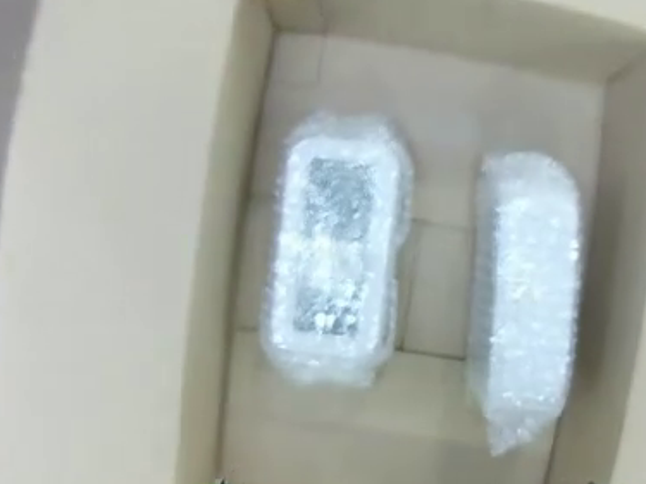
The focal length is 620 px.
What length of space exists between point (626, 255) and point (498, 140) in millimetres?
126

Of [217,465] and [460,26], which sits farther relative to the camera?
[217,465]

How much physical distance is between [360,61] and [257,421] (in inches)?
10.66

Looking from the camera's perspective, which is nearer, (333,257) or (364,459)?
(333,257)

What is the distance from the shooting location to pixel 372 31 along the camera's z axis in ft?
1.377

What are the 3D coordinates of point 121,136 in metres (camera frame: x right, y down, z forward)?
(-0.112, -0.060, 0.335)

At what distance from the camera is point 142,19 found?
33.5 centimetres

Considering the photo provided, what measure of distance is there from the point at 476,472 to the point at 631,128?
0.881 ft

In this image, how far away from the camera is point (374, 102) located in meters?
0.436

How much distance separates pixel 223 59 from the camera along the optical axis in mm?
338

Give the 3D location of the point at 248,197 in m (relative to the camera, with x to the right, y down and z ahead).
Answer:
(-0.052, -0.032, 0.441)

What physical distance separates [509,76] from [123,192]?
277 millimetres

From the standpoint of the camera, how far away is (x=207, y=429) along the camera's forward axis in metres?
0.403

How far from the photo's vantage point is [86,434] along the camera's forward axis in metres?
0.335

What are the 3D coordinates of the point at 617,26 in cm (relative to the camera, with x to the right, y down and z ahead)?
(17.0, -13.3, 32.8)

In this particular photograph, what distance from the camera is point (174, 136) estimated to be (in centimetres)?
33.7

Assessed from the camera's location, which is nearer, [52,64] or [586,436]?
[52,64]

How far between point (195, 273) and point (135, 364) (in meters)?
0.062

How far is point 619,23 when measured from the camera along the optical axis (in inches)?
12.75

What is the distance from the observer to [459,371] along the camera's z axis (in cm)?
42.9

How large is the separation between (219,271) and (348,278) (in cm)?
8.2

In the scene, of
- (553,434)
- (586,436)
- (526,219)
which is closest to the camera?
(526,219)

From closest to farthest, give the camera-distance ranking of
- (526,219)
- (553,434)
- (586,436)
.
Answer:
(526,219) < (586,436) < (553,434)
